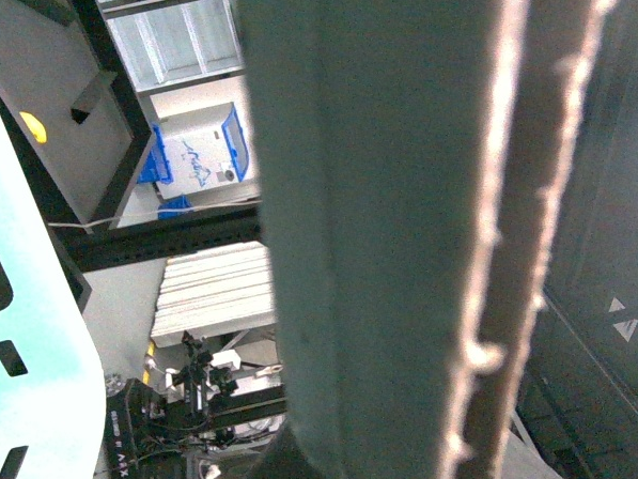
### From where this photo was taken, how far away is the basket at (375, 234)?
The basket at (375, 234) sits about 5.4 cm away.

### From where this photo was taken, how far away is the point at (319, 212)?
The point at (319, 212) sits about 5.6 cm away.

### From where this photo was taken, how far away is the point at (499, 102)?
The point at (499, 102) sits about 4.8 cm away.

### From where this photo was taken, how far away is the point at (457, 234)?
The point at (457, 234) sits about 5.2 cm away.

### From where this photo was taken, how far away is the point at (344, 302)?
The point at (344, 302) sits about 5.8 cm away.

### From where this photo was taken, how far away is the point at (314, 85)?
The point at (314, 85) sits about 5.0 cm away.

